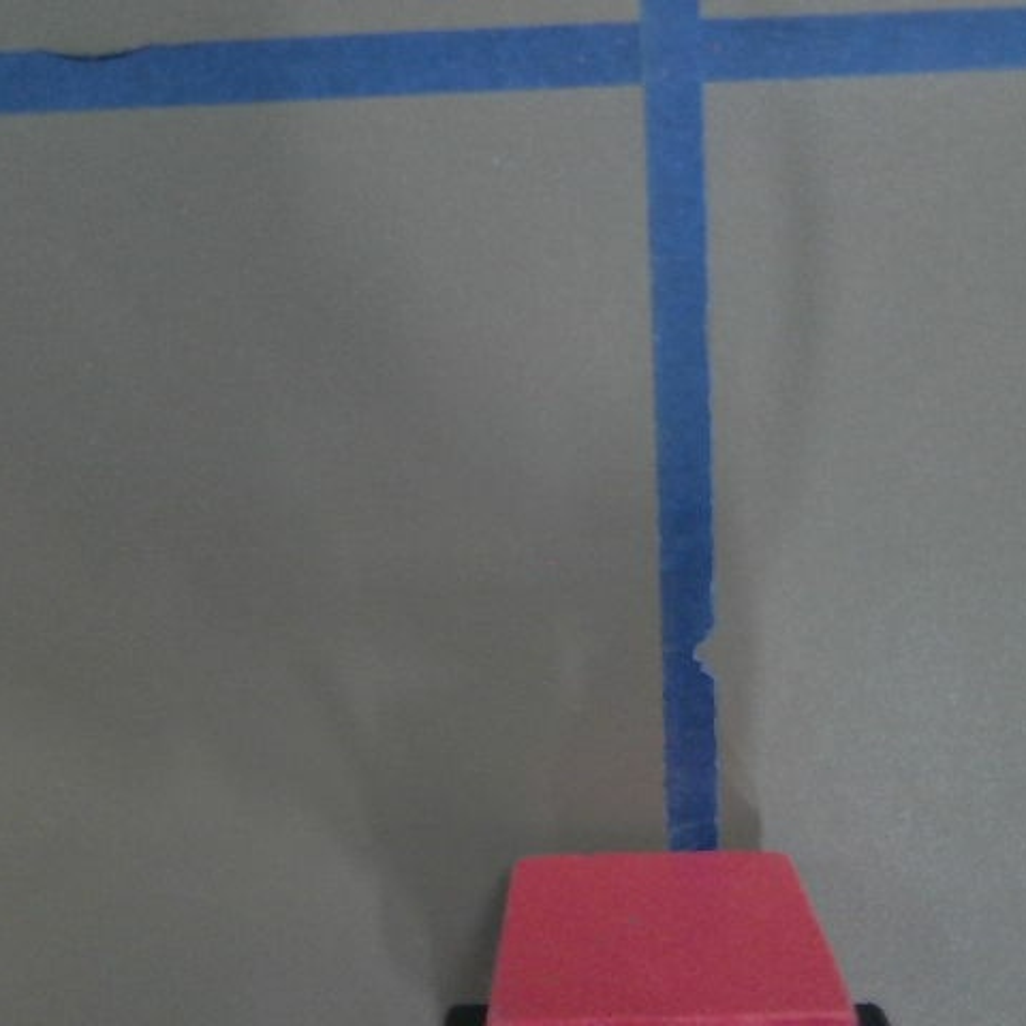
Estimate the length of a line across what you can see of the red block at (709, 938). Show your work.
Physical span ~ 4.9 cm
Opposite edges: (501, 938), (826, 938)
Span in the image = 826 - 501 = 325 px
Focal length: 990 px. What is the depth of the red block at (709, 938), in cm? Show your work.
Depth = focal length * physical span / span in the image = 990 * 4.9 / 325 = 14.9 cm
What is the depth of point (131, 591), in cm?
18.1
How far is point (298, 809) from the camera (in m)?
0.189
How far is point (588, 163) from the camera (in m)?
0.171
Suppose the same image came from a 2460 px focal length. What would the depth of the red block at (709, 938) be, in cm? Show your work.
Depth = focal length * physical span / span in the image = 2460 * 4.9 / 325 = 37.1 cm
